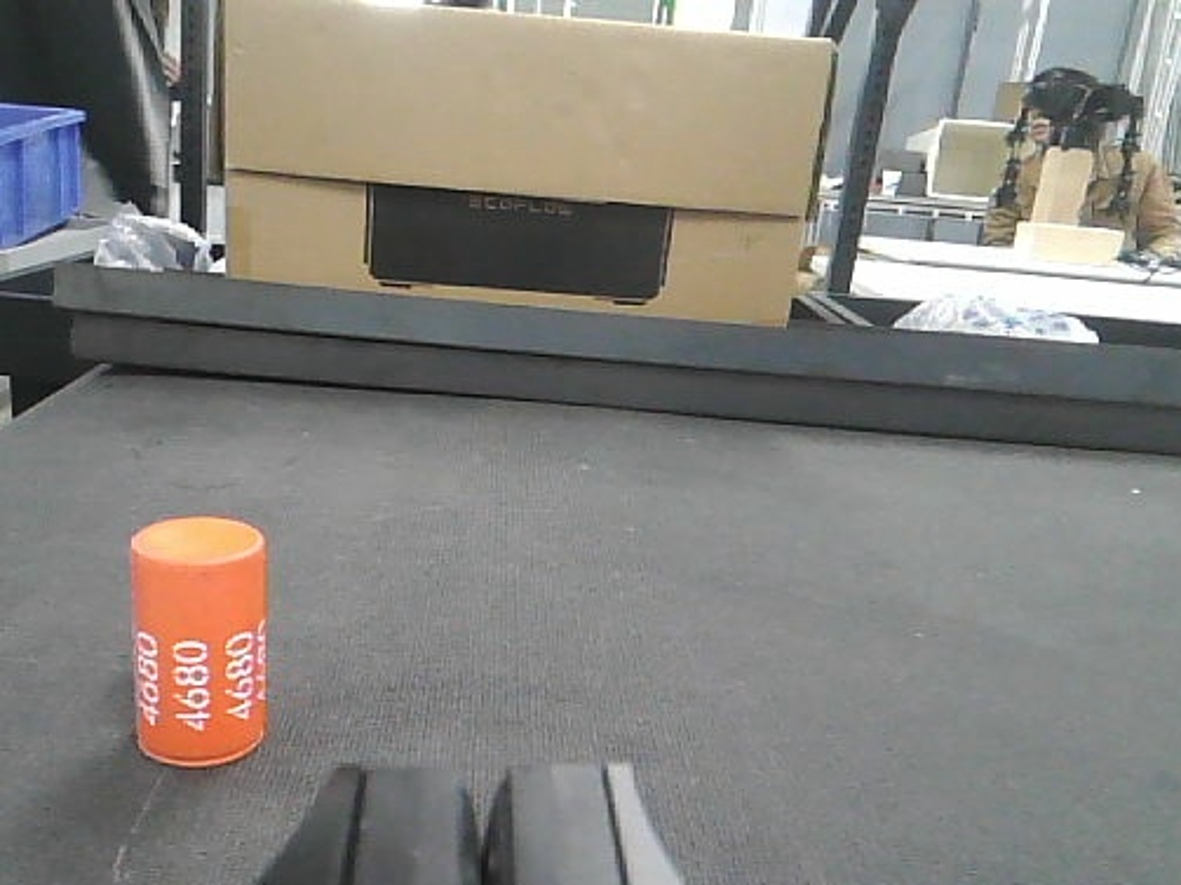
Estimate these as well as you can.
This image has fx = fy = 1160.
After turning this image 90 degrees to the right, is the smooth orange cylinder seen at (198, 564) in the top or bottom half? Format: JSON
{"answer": "top"}
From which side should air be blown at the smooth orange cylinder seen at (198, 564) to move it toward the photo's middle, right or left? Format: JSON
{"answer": "left"}
